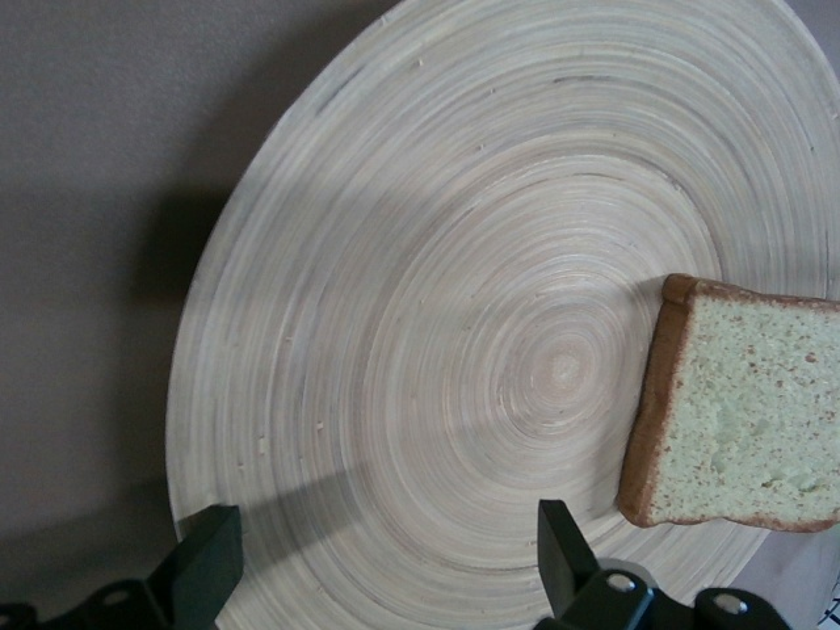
what's the forward distance to the bread at x=736, y=432 from the fingertips along the tool axis
(in cm) Number only.
=> 7.9
Where along the depth axis is the round tan wooden plate at x=421, y=314, counting from the camera (cm)? Number only.
=> 17.0
Please report the left/right offset of the bread at x=736, y=432 from the gripper. (in cm)
=> right by 16.0
From the wrist cam's point of view, where is the round tan wooden plate at x=421, y=314 relative to the gripper's aim, horizontally and vertically (cm)?
=> right by 1.0, then up by 6.4
